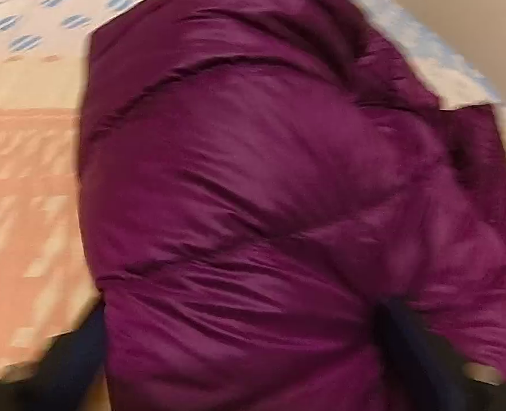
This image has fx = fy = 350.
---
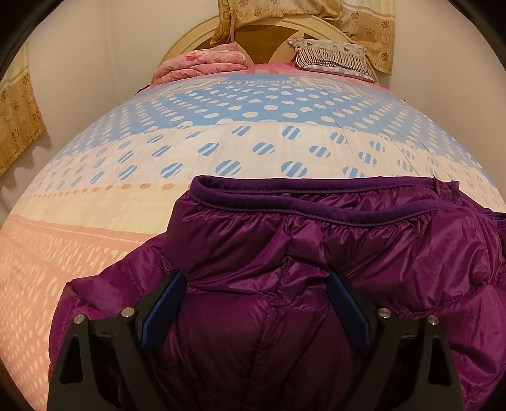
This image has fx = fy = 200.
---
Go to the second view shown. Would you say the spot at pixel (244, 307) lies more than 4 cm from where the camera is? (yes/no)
yes

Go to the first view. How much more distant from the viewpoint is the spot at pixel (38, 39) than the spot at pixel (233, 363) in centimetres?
17.0 cm more distance.

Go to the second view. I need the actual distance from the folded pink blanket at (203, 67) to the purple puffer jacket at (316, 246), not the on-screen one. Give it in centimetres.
It comes to 117.0 cm.

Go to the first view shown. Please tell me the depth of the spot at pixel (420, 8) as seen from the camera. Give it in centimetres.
Roughly 160.9 cm.

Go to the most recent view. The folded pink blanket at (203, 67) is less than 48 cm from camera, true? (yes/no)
no

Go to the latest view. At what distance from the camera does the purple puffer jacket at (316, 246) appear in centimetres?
9.7 cm.

